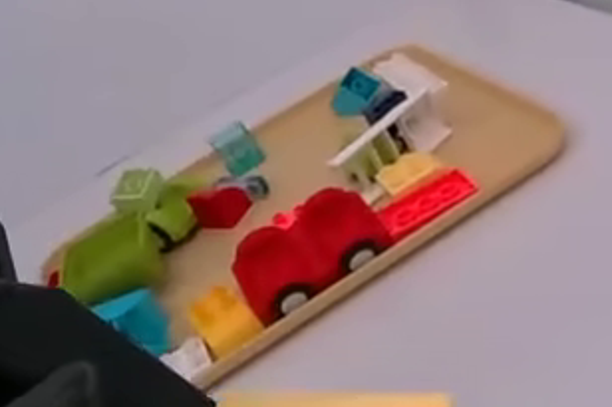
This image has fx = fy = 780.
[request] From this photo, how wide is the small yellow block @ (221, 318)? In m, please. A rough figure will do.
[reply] Just about 0.03 metres.
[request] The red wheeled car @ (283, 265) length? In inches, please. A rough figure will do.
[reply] It comes to about 4 inches.
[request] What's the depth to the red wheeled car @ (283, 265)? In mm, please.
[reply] It's about 485 millimetres away.
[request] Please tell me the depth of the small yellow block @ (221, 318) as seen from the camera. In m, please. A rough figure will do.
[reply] About 0.47 metres.
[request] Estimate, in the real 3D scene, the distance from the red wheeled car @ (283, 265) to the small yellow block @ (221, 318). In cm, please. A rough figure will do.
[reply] Estimated: 5 centimetres.
